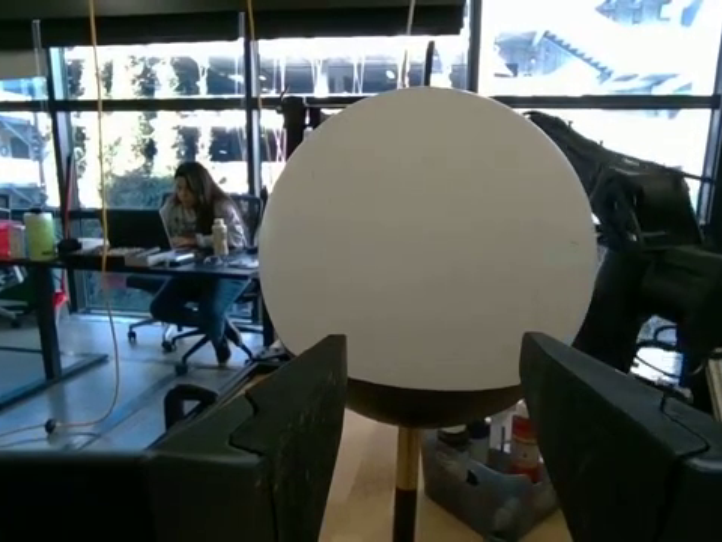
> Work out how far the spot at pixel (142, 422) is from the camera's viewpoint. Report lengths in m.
2.31
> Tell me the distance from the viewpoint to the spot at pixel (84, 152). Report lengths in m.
3.51
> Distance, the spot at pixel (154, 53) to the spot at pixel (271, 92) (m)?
0.85
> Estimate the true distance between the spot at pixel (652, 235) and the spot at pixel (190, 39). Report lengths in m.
3.30
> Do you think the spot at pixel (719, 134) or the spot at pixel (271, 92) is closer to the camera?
spot at pixel (719, 134)
